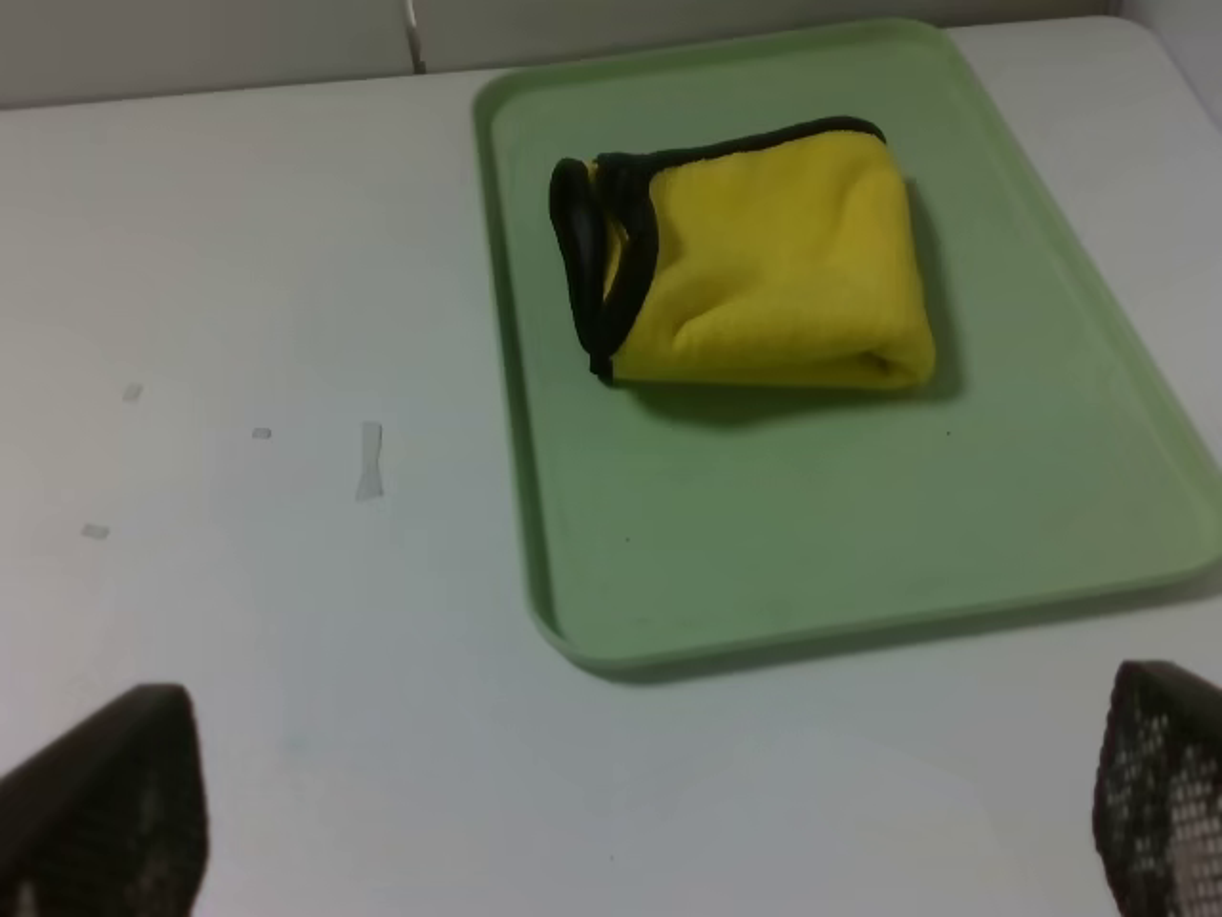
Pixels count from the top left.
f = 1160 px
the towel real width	6 inches
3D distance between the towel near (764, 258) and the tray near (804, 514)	4 inches
